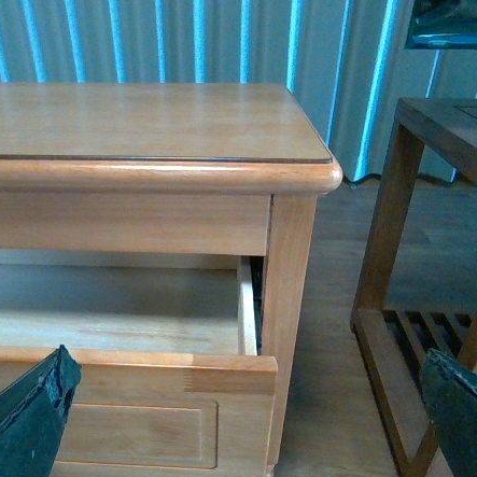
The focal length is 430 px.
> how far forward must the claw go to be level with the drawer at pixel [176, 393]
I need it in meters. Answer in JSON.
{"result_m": 0.132}
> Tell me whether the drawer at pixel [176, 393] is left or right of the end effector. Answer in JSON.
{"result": "left"}
